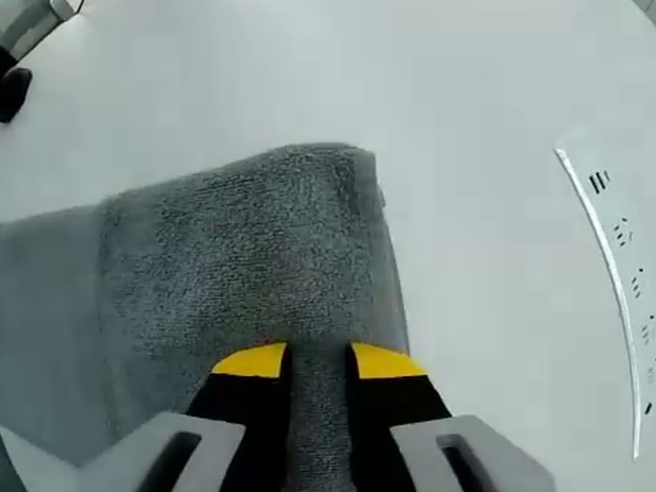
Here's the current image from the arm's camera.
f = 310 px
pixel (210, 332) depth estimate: 12 cm
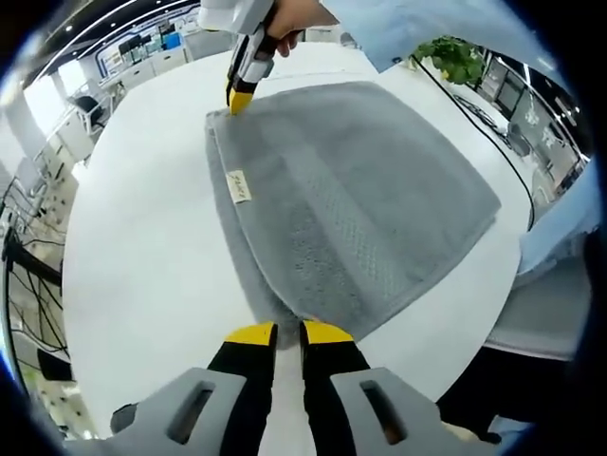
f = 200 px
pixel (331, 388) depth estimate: 5 cm
